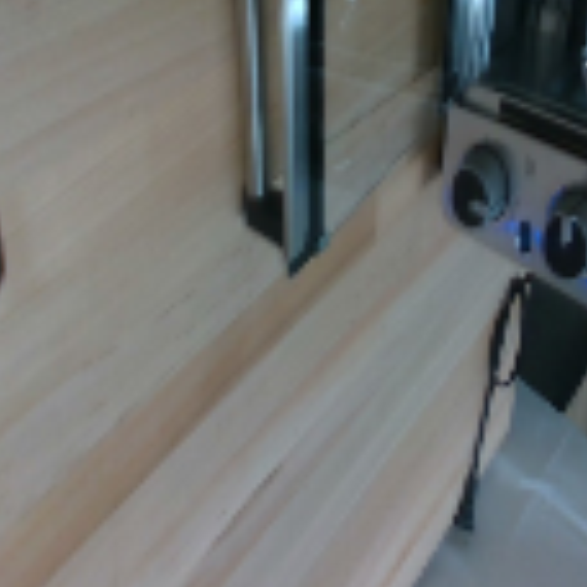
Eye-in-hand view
How much distance separates the camera from pixel (481,383)? Round it. 0.72 m
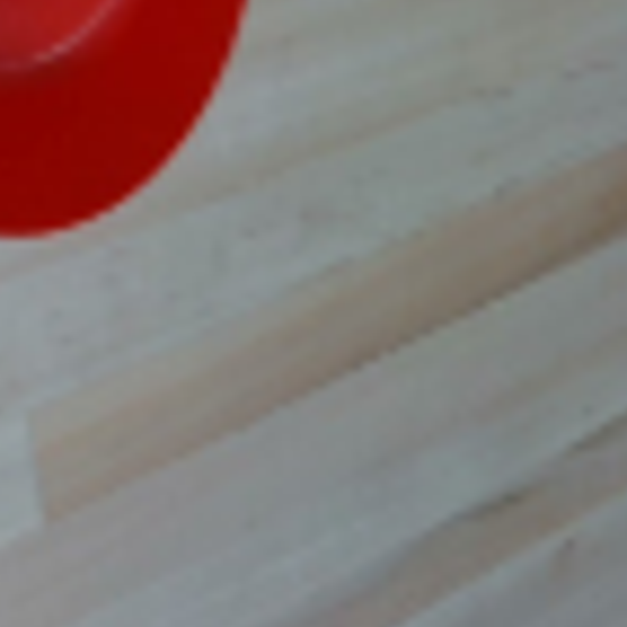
How much distance separates the camera from pixel (525,384)? Round it. 0.47 m
